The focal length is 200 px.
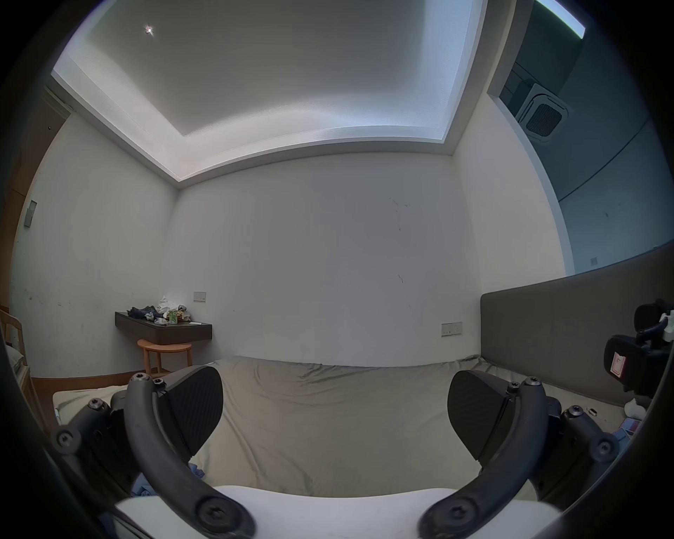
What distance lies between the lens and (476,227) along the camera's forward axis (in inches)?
54.16

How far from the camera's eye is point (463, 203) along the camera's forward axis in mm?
1476

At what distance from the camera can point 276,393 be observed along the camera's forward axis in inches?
33.42

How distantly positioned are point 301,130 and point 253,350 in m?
2.15

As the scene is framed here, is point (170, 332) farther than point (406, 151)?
No

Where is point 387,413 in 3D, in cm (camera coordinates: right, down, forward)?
(20.1, 58.0, 65.9)

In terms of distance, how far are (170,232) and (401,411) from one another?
9.107 ft

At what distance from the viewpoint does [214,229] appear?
5.698 feet

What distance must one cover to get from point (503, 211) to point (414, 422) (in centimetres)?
132.8

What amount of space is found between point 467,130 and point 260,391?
7.778 ft

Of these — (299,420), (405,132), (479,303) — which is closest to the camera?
(299,420)

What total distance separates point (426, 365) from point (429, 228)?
1.05 metres

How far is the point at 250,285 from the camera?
1.57 m

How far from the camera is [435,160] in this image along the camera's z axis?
1591 mm

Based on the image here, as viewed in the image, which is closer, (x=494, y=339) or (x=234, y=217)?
(x=494, y=339)

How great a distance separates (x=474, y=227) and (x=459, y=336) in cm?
89.7

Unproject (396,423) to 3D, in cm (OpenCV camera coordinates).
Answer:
(21.9, 56.5, 57.8)

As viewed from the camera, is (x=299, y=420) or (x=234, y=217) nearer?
(x=299, y=420)

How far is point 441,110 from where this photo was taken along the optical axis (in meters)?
1.36

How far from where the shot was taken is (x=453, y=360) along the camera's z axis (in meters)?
1.25

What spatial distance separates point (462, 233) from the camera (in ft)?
4.68

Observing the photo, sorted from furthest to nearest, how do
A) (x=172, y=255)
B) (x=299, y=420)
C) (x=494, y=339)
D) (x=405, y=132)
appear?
(x=172, y=255) > (x=405, y=132) > (x=494, y=339) > (x=299, y=420)

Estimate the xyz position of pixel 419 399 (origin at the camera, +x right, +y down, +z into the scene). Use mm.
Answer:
(381, 599, 756)
